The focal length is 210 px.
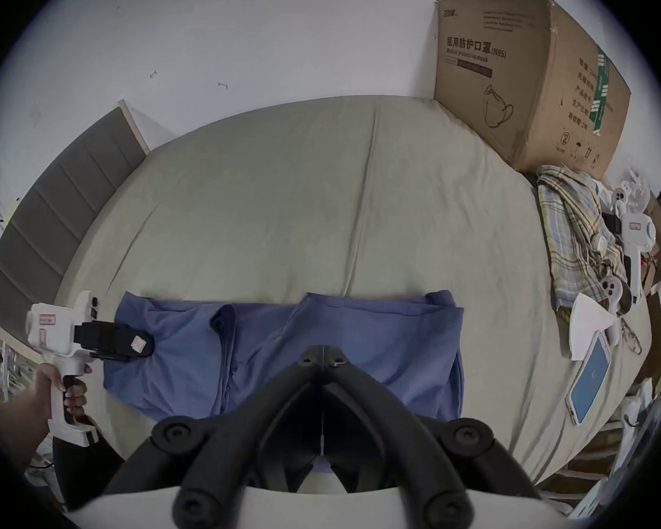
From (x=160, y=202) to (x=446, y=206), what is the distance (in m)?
0.64

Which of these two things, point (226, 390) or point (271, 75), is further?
point (271, 75)

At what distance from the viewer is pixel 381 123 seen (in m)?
0.49

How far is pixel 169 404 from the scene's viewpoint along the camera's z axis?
16.0cm

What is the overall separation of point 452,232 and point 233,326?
31.1cm

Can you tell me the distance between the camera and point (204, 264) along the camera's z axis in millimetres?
281

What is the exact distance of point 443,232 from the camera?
0.891 ft

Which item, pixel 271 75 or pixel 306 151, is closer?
pixel 306 151

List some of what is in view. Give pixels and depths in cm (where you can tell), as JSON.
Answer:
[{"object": "padded headboard", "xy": [55, 204]}, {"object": "phone", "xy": [591, 379]}, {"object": "shirt", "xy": [392, 332], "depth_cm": 19.6}, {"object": "plaid cloth", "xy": [575, 235]}]

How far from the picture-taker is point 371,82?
2.150ft

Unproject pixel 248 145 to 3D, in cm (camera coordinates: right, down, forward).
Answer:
(-22.4, -32.4, 49.3)

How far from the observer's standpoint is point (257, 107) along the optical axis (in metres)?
0.73

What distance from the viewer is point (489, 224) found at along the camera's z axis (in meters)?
0.27

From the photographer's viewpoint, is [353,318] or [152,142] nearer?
[353,318]

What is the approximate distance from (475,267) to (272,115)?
31.09 inches

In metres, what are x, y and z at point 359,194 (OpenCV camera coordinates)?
(0.048, -0.112, 0.327)

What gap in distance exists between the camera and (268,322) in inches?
8.68

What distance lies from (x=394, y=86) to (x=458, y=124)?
372 millimetres
